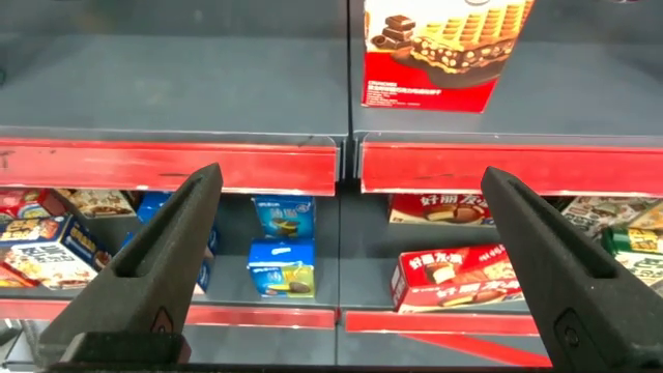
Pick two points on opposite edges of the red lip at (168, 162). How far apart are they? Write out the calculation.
Physical size: about 3.9 cm
Opposite edges: (168, 142), (168, 190)
Apparent size = 190 - 142 = 48 px
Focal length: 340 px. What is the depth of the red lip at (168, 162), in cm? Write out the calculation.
Depth = focal length * physical size / apparent size = 340 * 3.9 / 48 = 27.6 cm
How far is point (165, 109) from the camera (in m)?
0.27
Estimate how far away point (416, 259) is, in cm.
50.4
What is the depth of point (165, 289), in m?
0.08
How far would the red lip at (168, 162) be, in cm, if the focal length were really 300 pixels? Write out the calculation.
Depth = focal length * physical size / apparent size = 300 * 3.9 / 48 = 24.4 cm
